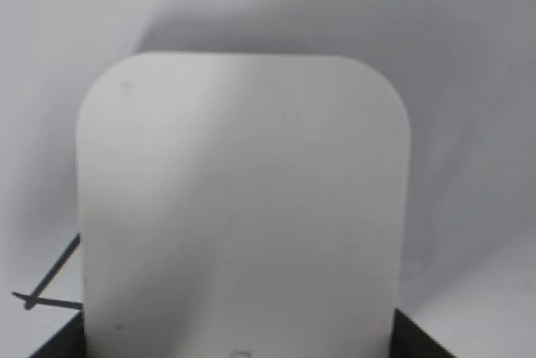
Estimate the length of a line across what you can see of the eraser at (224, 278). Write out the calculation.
Real span ≈ 5.7 cm
Opposite edges: (84, 278), (398, 278)
Span in pixels = 398 − 84 = 314 px
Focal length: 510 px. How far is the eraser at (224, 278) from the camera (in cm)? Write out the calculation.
Distance = focal length × real span ÷ span in pixels = 510 × 5.7 ÷ 314 = 9.3 cm
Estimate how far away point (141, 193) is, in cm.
9.0
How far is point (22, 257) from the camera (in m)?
0.15
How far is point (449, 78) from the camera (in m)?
0.12
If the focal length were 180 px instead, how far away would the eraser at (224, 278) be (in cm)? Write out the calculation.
Distance = focal length × real span ÷ span in pixels = 180 × 5.7 ÷ 314 = 3.3 cm
